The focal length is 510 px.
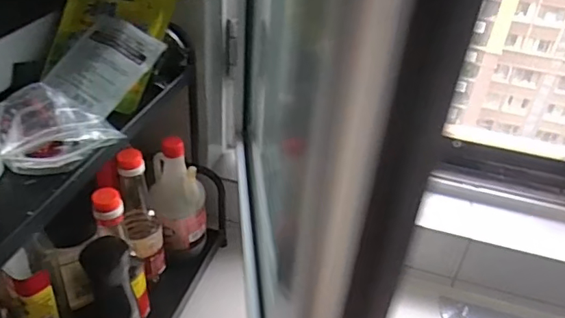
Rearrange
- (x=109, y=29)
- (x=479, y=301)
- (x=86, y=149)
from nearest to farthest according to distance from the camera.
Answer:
(x=86, y=149), (x=109, y=29), (x=479, y=301)

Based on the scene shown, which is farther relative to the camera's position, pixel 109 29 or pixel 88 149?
pixel 109 29

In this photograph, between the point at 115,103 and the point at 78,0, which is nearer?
the point at 115,103

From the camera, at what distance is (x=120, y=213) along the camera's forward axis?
0.629 m

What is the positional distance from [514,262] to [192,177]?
532mm

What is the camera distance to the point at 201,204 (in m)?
0.780

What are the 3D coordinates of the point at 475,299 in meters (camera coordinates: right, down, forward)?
(0.328, 0.238, 0.873)

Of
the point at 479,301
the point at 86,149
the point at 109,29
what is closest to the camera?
the point at 86,149

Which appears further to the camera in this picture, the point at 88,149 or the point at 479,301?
the point at 479,301

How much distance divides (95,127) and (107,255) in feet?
0.484

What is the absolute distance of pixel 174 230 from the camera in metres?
0.806

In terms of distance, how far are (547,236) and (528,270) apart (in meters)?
0.113

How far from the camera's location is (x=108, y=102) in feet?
1.961

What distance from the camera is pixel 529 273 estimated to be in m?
0.829

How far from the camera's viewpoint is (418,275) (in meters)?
0.899

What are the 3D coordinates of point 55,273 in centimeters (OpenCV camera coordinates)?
(-30.5, 15.4, 68.6)

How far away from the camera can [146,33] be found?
0.630 m

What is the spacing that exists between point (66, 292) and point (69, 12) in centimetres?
38.6

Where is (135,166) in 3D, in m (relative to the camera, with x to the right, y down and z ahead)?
(-0.198, 0.010, 0.693)

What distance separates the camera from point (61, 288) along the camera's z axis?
706mm

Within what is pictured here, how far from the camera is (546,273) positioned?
2.690 feet

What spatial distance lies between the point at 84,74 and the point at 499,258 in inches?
26.86

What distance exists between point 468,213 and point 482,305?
16.7cm
